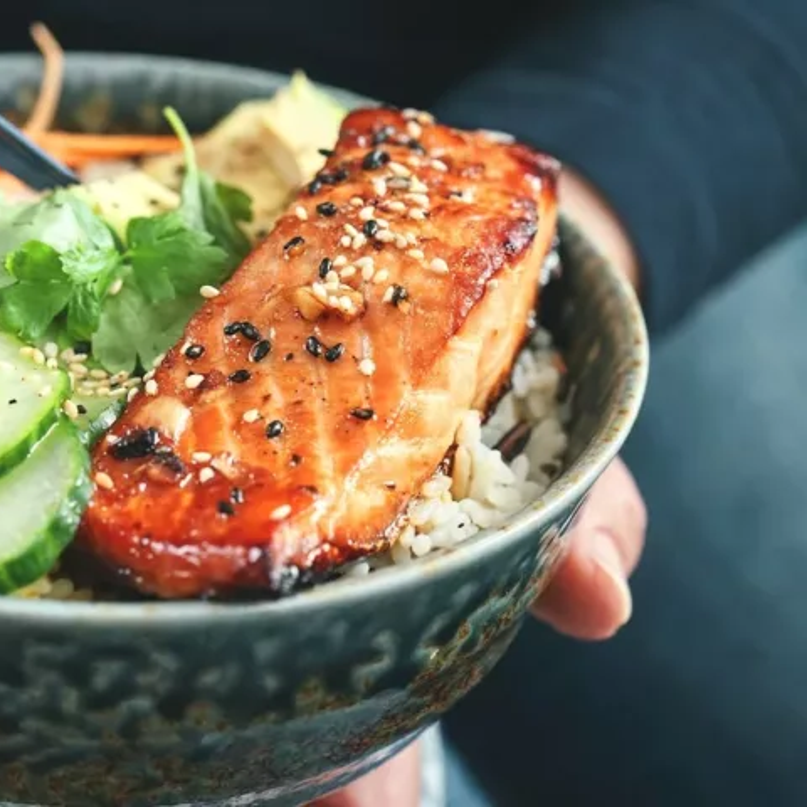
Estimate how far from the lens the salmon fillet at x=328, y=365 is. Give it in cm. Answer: The depth is 31.5 cm.
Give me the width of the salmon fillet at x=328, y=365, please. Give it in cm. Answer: About 4.5 cm, judging by the image.
